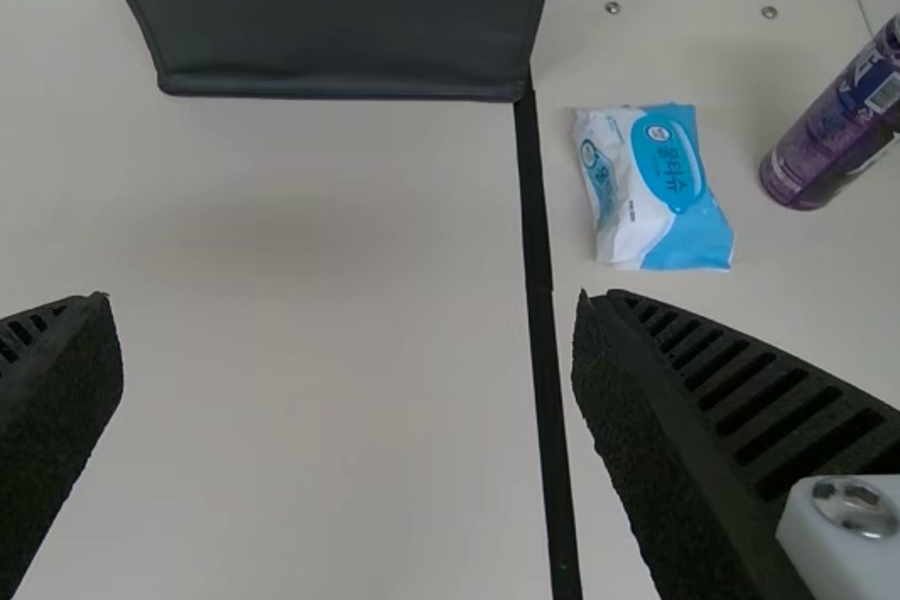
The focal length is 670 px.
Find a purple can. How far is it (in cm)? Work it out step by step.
Location: (850, 109)
Edge pixels: (833, 82), (897, 140)
Size in the image = √((897 − 833)² + (140 − 82)²) = 86 px
Physical size ≈ 5.3 cm
Depth = focal length × physical size / size in the image = 670 × 5.3 / 86 = 41.3 cm
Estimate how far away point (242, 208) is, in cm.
49.7
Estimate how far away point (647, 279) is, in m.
0.47
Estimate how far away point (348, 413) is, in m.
0.43
